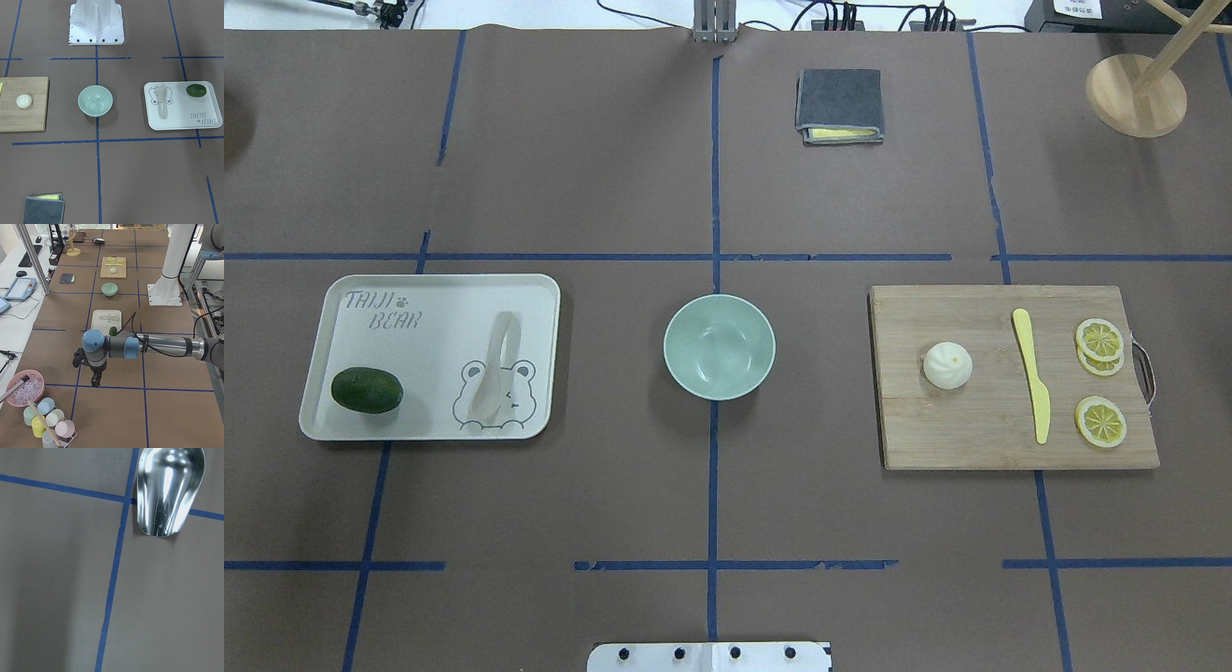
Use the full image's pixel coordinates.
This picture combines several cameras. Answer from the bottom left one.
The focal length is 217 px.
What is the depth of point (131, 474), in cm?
34.6
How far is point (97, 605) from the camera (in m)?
0.34
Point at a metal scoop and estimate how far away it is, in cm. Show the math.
Location: (168, 490)
Opposite edges: (137, 492), (197, 492)
Span in the image = 197 - 137 = 60 px
True span ~ 8.8 cm
Distance from the camera = focal length * true span / span in the image = 217 * 8.8 / 60 = 31.8 cm
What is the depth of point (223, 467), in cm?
35.3
